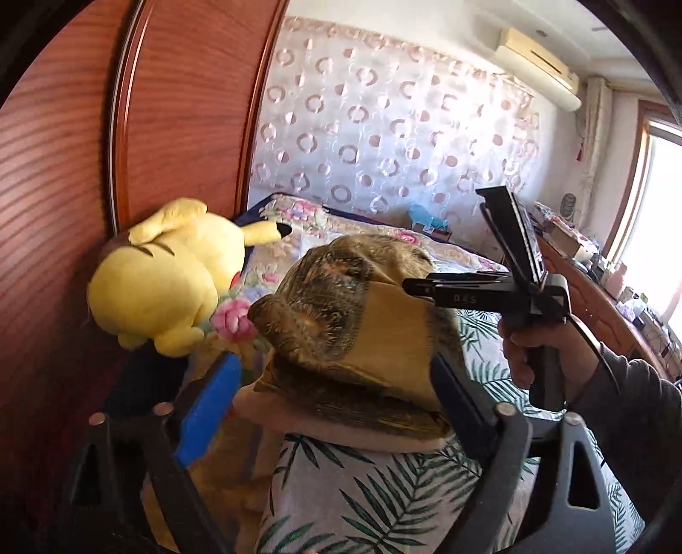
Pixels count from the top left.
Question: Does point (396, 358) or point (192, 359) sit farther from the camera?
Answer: Point (192, 359) is farther.

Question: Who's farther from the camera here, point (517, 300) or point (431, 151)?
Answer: It's point (431, 151).

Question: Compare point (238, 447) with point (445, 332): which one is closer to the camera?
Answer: Point (445, 332) is nearer the lens.

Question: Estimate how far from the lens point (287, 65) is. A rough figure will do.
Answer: Close to 137 cm.

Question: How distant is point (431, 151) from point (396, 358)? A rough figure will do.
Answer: That's roughly 192 cm.

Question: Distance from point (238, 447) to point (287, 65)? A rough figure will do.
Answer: Approximately 212 cm.

